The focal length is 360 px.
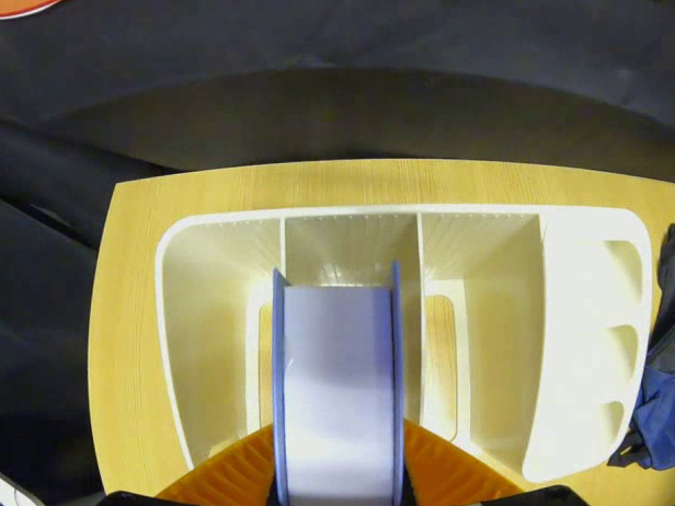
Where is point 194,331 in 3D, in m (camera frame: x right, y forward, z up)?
(-0.103, 0.227, -0.062)

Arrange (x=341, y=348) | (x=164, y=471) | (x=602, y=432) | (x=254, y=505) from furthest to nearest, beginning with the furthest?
(x=164, y=471), (x=602, y=432), (x=341, y=348), (x=254, y=505)

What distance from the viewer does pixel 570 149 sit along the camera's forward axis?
344mm

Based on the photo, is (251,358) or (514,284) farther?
(251,358)

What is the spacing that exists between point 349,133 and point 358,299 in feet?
0.954

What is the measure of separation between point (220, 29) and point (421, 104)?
199 millimetres

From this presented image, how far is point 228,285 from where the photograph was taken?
30.4 cm

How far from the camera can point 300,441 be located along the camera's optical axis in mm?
94

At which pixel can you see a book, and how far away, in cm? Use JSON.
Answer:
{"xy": [336, 424], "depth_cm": 9.8}

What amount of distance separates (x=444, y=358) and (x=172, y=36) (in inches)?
16.70

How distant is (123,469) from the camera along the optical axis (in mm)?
304

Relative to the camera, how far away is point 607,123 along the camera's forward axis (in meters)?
0.278

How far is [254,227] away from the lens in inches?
8.58

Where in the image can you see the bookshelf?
(400, 336)

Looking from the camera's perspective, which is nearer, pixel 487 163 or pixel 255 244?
pixel 255 244

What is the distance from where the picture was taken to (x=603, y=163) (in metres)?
0.360

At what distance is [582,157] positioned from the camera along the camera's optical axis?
35.5 cm

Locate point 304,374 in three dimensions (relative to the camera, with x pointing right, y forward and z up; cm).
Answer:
(-1.1, 10.5, -4.4)

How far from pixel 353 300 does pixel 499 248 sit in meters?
0.193
